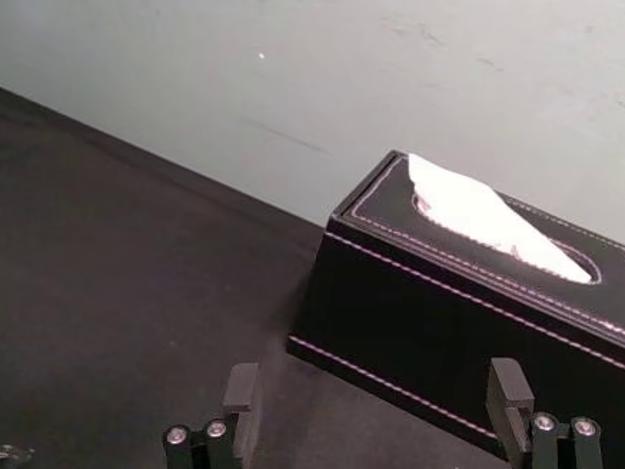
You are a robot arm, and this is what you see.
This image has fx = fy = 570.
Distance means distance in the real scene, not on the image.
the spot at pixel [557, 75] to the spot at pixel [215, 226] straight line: 40.1 centimetres
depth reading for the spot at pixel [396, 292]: 28.8 centimetres
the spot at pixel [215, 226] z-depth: 42.2 centimetres
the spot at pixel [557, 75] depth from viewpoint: 57.7 centimetres
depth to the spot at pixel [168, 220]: 41.2 centimetres
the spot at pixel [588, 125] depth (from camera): 58.6 centimetres
